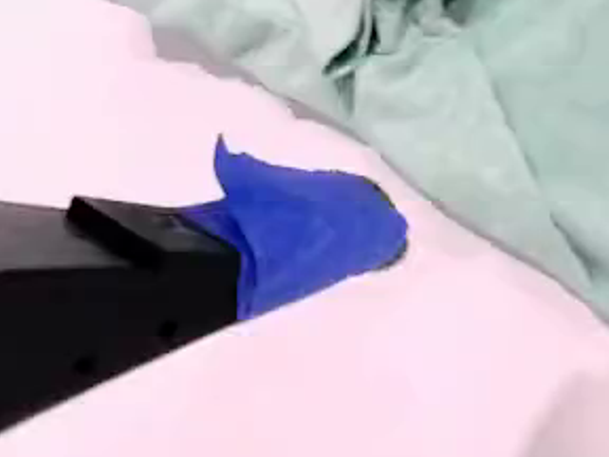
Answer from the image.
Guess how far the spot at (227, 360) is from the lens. 23.8cm
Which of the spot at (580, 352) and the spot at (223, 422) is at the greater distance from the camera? The spot at (223, 422)
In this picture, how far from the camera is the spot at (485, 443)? 17.3cm
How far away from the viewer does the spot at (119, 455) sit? 26.4cm
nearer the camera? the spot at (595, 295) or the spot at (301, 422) The spot at (595, 295)
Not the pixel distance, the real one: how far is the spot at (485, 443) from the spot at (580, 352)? 2.9cm
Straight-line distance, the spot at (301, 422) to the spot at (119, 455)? 7.8cm
